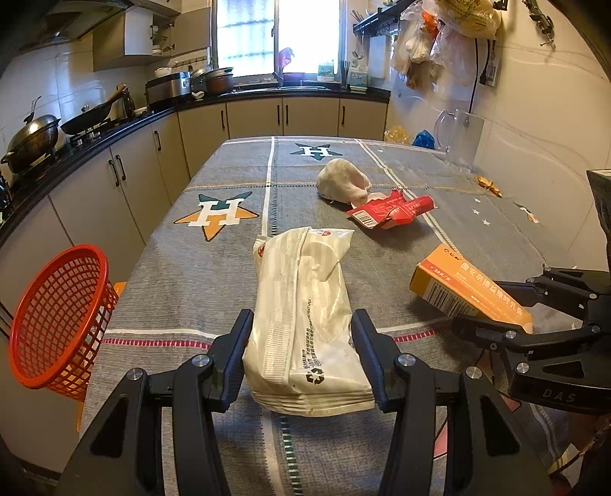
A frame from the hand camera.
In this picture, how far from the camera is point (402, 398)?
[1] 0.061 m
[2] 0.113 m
1

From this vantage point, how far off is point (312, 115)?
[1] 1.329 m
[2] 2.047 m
1

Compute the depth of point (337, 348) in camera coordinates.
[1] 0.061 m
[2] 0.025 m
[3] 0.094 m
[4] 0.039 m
3

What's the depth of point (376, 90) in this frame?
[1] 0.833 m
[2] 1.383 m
2

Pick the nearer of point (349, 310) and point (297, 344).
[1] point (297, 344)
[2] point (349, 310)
1

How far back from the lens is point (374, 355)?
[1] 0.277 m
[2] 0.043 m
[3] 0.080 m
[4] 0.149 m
3

